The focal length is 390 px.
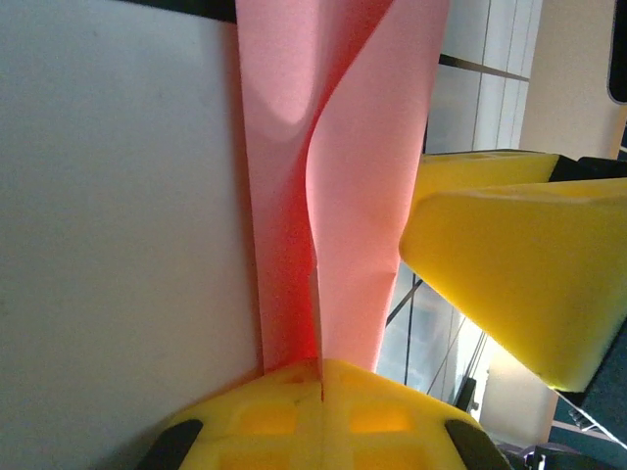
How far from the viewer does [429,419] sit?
0.064 meters

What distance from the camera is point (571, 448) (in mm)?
347

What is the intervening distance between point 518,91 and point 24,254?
1.460ft

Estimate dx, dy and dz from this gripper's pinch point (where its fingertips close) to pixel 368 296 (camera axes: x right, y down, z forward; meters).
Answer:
(0.013, -0.019, 0.004)

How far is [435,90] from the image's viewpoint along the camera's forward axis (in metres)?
0.159

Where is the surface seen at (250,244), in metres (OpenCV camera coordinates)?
(-0.012, 0.001, 0.077)

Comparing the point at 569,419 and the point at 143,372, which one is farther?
the point at 569,419

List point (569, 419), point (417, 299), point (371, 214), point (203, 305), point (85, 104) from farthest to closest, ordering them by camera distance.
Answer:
point (569, 419), point (417, 299), point (371, 214), point (203, 305), point (85, 104)

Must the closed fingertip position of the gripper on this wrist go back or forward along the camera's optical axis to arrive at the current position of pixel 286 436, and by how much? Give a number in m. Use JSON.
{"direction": "back", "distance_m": 0.034}

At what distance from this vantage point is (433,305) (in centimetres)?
22.5

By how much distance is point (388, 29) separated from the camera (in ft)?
0.273

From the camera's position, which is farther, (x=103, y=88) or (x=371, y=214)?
(x=371, y=214)

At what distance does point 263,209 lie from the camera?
7.5 cm

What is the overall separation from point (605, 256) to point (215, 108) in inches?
2.60

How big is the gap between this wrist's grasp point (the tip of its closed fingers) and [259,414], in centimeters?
2.4

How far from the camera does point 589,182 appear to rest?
0.076 m

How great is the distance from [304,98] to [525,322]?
56 mm

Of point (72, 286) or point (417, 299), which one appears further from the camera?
point (417, 299)

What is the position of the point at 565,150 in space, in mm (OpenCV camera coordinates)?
(333, -114, 504)

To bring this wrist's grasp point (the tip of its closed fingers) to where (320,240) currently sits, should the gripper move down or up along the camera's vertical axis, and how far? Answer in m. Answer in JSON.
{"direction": "up", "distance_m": 0.034}

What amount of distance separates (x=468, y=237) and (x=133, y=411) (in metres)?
0.064

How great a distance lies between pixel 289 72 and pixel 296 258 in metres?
0.037

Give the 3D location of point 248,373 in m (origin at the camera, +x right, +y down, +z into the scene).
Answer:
(-0.014, 0.030, 0.084)

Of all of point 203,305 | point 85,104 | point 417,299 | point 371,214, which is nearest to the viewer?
point 85,104

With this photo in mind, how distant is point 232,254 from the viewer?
2.87 inches

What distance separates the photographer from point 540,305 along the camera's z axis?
6.4cm

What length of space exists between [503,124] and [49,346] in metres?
0.368
